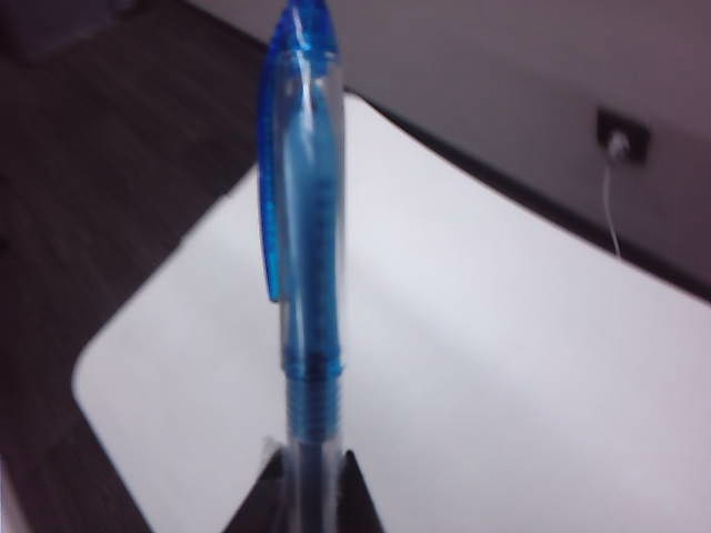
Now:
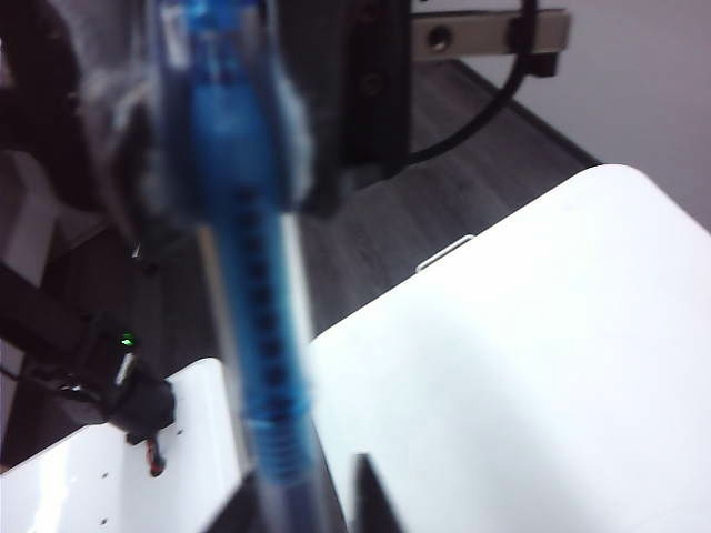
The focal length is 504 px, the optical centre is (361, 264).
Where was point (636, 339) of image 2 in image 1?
[383, 255]
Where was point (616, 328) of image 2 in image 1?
[366, 249]
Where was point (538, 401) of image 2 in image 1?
hidden
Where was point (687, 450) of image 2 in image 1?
[435, 339]
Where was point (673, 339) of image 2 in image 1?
[412, 246]
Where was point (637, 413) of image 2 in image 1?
[393, 321]
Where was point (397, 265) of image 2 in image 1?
hidden
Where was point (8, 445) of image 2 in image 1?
out of view
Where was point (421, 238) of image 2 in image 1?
hidden
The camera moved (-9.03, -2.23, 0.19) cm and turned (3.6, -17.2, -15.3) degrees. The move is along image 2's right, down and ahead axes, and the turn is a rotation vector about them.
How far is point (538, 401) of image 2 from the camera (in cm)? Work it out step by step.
In image 1: hidden, so can't triangulate
Depth by eye ≈ 47.7 cm
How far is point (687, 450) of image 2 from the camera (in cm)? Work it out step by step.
In image 1: (435, 339)
Lens distortion: small
With the camera's turn undone = (435, 339) rotated by (-3.6, 17.2, 15.3) degrees = (572, 420)
Disparity in x = 572 - 687 = -115 px
Pixels from centre = 572 - 361 = 211 px
Depth = (focal length * move right - pixels from centre * move ahead) / disparity = (504 * (-9.03) - 211 * 0.19) / (-115) = (-4551.12 - 40.09) / (-115) = -4591.21 / (-115) = 39.9 cm
